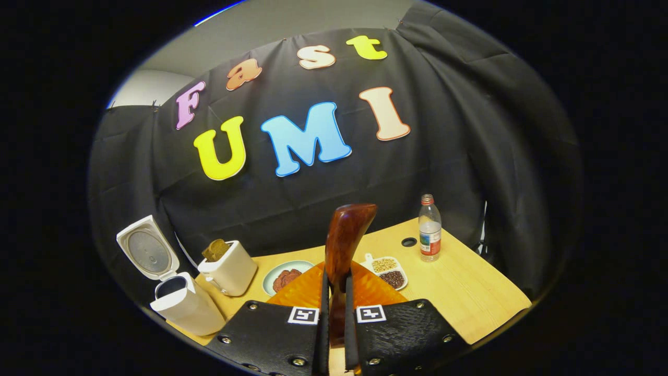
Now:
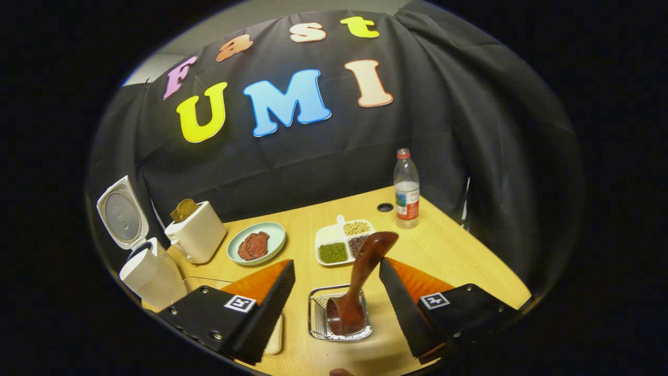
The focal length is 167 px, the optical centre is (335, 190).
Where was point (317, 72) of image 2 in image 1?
[333, 105]
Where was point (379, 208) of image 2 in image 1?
[403, 242]
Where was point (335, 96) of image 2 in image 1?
[354, 130]
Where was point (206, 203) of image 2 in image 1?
[237, 243]
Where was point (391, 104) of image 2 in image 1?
[408, 135]
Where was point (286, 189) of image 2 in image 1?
[312, 225]
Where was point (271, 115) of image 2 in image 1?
[292, 154]
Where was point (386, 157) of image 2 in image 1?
[407, 191]
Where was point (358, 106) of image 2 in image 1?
[377, 140]
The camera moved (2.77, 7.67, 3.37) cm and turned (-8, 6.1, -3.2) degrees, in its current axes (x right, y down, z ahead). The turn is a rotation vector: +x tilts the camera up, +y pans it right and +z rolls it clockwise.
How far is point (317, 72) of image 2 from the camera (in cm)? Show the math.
In image 1: (333, 105)
Lens distortion: too large to triangulate
Depth ≈ 55.5 cm
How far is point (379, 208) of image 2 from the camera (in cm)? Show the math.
In image 1: (403, 242)
Lens distortion: too large to triangulate
Depth ≈ 52.2 cm
